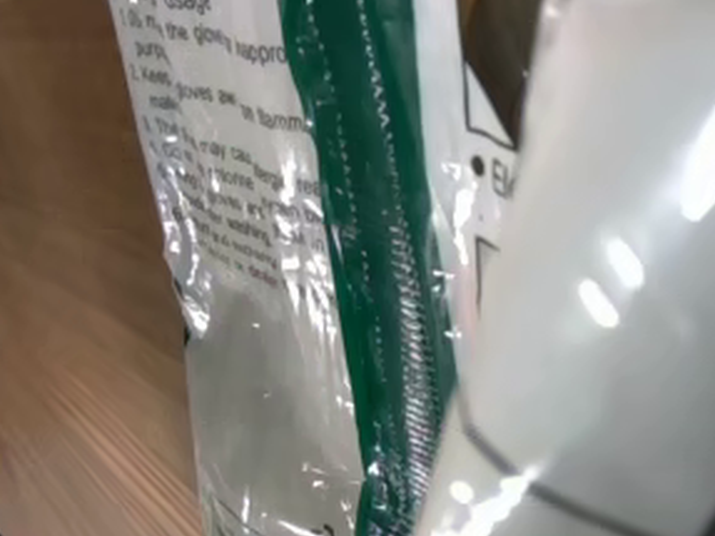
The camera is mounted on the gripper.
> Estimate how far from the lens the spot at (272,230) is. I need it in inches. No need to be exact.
5 in
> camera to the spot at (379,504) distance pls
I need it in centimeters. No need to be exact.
12 cm
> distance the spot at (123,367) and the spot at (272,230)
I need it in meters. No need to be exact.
0.11 m
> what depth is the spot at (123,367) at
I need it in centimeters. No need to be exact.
22 cm
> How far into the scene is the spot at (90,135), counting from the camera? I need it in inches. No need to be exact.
7 in
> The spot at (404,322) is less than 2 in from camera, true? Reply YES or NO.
NO
